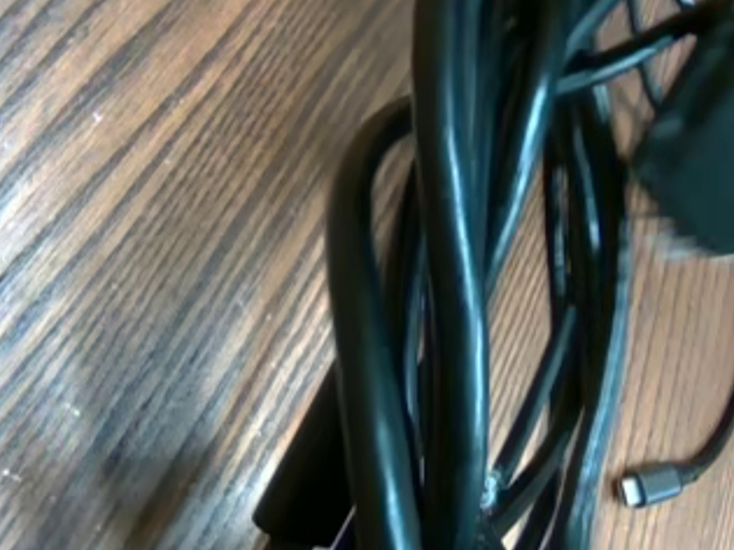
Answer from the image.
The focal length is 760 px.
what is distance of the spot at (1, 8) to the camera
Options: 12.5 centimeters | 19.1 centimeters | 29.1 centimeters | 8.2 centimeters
12.5 centimeters

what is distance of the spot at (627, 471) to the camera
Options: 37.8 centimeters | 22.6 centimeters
22.6 centimeters

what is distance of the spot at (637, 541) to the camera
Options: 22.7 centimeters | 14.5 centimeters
22.7 centimeters

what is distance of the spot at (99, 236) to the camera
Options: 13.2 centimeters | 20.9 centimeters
13.2 centimeters

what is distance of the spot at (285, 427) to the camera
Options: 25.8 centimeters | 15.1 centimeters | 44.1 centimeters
15.1 centimeters

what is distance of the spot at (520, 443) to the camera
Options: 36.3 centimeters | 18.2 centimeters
18.2 centimeters

